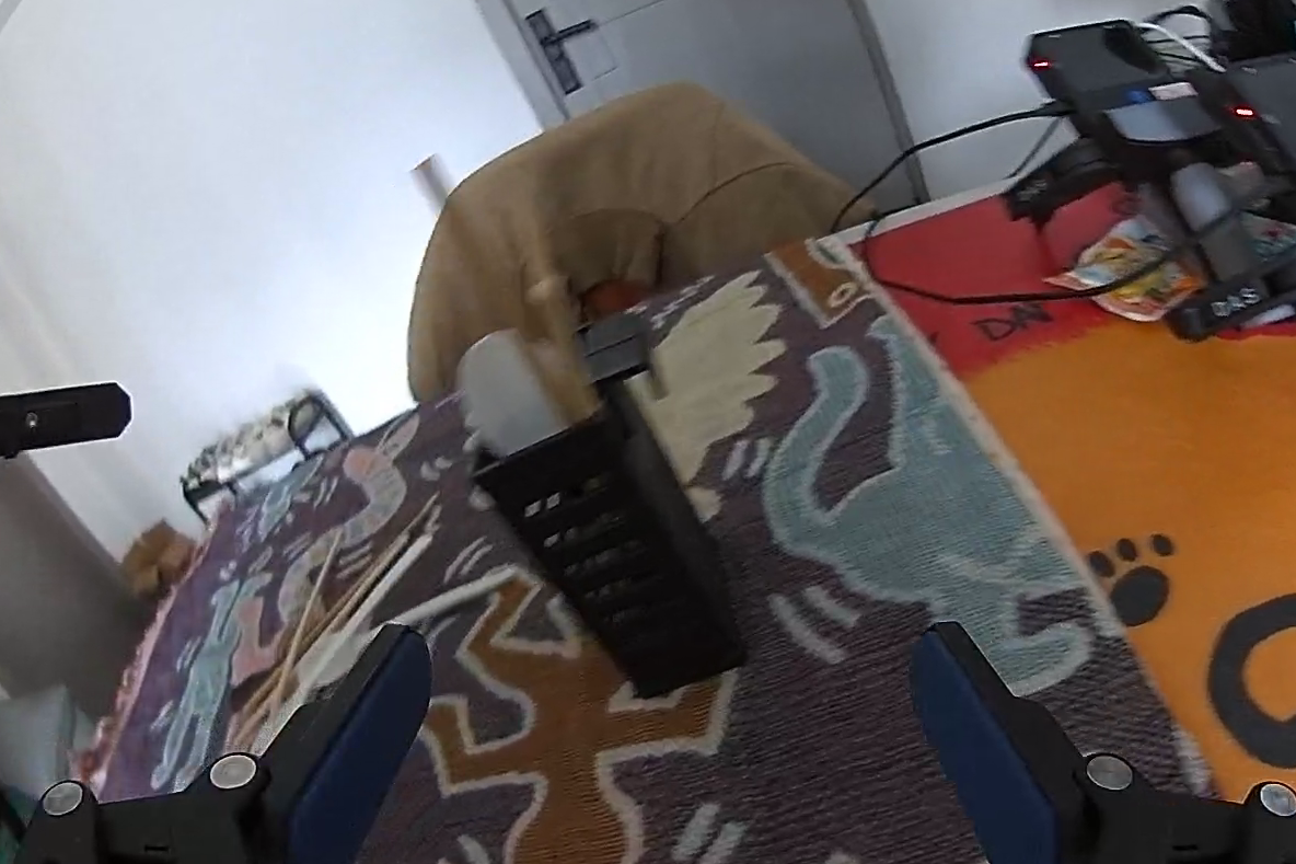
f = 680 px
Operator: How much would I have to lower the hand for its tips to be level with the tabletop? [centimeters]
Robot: ~10.6 cm
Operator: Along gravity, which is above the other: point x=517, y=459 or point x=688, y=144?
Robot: point x=517, y=459
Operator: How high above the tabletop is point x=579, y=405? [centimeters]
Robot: ~12.3 cm
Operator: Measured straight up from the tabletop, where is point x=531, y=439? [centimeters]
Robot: ~12.0 cm
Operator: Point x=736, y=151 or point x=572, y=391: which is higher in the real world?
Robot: point x=572, y=391
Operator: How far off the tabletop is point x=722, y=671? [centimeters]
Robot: ~0.0 cm
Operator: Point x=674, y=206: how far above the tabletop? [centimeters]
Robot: ~3.2 cm
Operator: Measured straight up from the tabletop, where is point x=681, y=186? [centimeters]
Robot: ~4.9 cm
